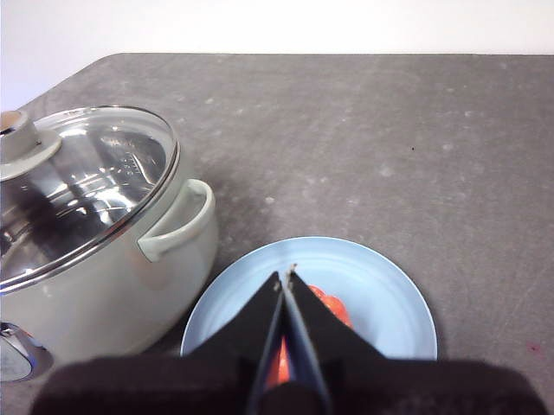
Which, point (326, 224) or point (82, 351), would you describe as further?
point (326, 224)

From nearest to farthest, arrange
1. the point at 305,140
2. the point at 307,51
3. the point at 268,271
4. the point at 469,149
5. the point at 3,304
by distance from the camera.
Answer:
the point at 3,304, the point at 268,271, the point at 469,149, the point at 305,140, the point at 307,51

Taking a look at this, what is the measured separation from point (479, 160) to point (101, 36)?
0.928 meters

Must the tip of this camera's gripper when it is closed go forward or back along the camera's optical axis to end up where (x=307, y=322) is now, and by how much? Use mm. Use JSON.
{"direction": "back", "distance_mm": 41}

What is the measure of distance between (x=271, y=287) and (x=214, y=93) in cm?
65.7

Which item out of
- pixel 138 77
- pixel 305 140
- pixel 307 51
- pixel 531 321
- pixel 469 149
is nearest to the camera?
pixel 531 321

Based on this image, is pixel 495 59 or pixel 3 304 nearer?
pixel 3 304

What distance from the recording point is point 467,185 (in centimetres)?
43.2

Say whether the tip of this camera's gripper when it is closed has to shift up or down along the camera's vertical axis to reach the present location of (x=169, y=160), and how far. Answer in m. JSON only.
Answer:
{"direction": "up", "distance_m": 0.064}

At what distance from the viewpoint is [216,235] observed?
377 millimetres

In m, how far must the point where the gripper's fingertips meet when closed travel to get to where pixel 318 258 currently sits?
0.249

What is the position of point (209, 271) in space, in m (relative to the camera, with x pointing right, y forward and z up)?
(-0.069, 0.358, -0.060)

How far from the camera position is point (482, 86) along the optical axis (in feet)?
1.897

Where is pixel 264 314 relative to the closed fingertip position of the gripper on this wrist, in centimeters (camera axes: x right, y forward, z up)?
(-0.5, -3.8, -0.1)

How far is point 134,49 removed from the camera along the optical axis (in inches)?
37.87

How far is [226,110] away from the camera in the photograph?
0.661m

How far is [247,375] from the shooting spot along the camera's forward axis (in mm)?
65

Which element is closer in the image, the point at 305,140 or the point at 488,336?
the point at 488,336

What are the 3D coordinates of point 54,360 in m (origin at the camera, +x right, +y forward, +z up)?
(-0.170, 0.289, -0.114)

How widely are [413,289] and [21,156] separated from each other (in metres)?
0.325

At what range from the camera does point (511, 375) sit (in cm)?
5.6

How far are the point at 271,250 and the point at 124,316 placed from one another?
145 mm

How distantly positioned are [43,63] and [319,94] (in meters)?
0.905

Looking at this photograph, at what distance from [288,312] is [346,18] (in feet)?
2.360

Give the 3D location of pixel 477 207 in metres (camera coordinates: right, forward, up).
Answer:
(0.200, 0.407, -0.002)

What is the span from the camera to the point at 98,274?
267 millimetres

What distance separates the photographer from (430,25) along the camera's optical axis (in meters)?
0.664
